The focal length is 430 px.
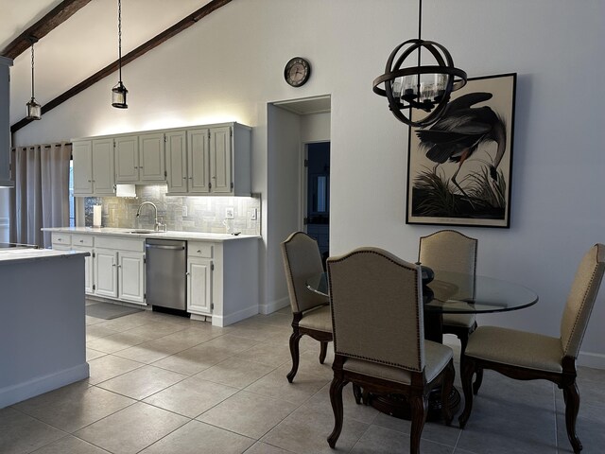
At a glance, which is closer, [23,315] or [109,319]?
[23,315]

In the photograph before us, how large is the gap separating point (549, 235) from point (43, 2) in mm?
5623

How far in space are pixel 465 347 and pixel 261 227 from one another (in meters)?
2.90

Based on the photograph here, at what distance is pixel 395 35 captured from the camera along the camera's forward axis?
405 centimetres

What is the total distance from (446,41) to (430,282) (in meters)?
2.34

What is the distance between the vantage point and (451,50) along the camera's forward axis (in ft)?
12.5

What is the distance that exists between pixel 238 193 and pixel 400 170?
180 cm

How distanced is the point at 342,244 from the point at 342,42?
6.71ft

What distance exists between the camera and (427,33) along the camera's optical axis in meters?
3.91

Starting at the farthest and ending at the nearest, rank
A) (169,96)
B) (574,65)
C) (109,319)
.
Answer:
(169,96), (109,319), (574,65)

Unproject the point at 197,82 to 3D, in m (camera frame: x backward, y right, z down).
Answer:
(-5.29, -1.30, -1.78)

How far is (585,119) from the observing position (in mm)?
3379

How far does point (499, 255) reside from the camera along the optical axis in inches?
146

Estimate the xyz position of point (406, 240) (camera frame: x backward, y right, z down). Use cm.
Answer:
(-410, 100, 13)

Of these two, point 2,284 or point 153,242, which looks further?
point 153,242

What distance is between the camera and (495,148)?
3.64 metres

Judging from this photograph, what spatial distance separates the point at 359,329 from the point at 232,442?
93 centimetres

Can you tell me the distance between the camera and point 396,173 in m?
4.11

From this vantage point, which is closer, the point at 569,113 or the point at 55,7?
the point at 569,113

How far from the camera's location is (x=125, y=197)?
6.04m

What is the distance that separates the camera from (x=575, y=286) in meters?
2.43

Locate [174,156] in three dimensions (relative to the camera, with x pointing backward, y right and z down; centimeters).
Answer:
(-510, -152, -84)

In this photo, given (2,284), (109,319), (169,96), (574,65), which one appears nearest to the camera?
(2,284)
